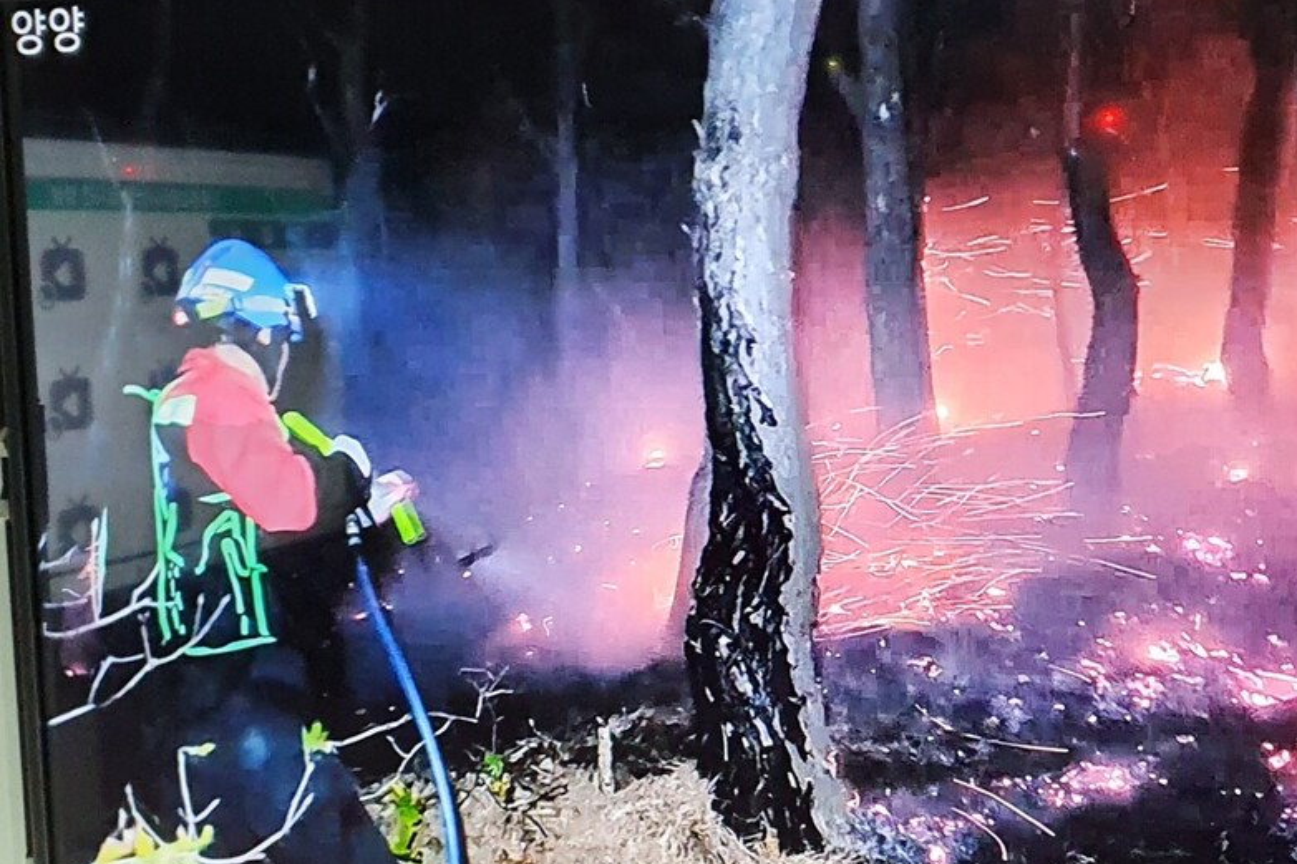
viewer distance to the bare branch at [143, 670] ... 4.4 metres
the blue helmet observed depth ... 4.3 metres
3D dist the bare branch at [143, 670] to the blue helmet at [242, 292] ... 0.8 metres
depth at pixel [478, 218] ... 4.2 metres
